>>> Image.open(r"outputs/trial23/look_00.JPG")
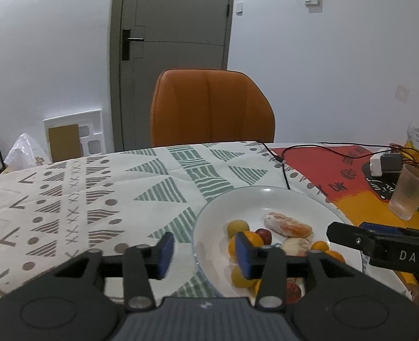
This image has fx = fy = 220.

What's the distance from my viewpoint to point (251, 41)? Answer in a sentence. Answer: That's 1.286 m.
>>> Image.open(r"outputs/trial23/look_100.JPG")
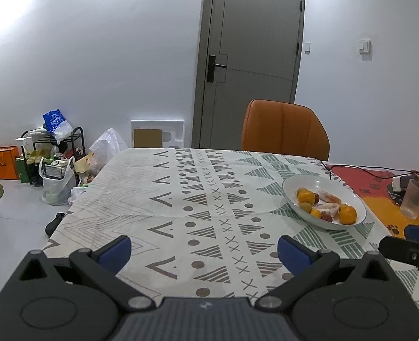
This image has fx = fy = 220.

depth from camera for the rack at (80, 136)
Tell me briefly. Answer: 1.707 m.
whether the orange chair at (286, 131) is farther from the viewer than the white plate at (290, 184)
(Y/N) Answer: Y
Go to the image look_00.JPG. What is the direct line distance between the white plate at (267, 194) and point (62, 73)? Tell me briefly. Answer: Close to 1.546 m.
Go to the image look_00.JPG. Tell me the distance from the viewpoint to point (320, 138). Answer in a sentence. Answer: It's 0.949 m away.
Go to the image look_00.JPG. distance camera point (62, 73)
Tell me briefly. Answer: 1.165 m from the camera.
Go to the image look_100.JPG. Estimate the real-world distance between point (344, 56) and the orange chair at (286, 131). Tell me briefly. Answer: About 0.775 m, straight-line.
